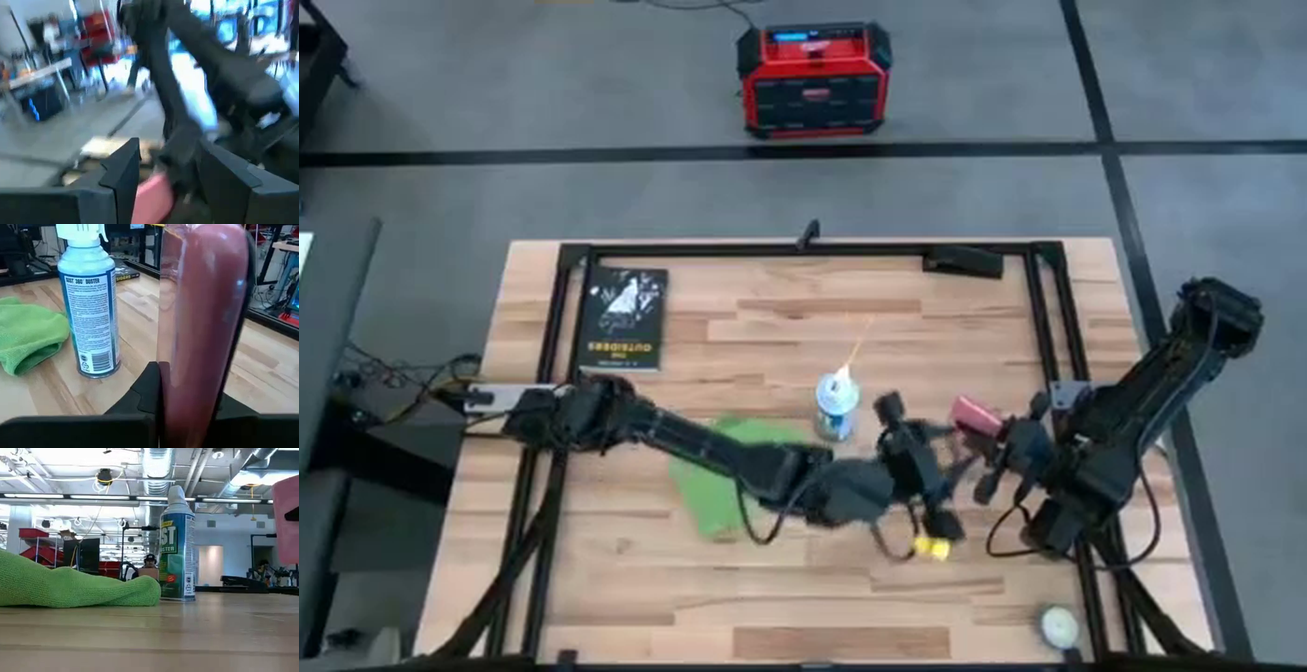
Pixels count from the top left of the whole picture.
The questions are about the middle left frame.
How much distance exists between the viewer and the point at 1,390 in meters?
0.277

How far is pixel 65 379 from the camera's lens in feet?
0.982

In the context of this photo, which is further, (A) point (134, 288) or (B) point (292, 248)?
(B) point (292, 248)

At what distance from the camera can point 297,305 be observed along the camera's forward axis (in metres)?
2.241

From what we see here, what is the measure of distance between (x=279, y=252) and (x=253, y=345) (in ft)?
9.750

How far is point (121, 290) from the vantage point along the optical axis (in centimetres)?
60.4

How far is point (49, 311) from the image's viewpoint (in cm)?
40.4

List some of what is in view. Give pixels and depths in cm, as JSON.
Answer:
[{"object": "pink-cased phone", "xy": [201, 317], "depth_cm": 4.9}]

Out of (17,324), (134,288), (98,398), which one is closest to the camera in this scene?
(98,398)

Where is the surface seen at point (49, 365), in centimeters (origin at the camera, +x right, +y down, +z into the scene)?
(-15.7, 4.6, 32.3)

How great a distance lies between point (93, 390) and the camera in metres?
0.285

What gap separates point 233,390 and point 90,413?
0.198m

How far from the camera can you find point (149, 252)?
3459 mm

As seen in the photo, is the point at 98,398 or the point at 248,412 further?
the point at 98,398

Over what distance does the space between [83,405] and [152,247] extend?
3522 millimetres

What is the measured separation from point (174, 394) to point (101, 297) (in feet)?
0.657

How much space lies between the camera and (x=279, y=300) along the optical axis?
2.612m

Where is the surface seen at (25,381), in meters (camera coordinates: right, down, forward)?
(-0.178, 0.065, 0.294)
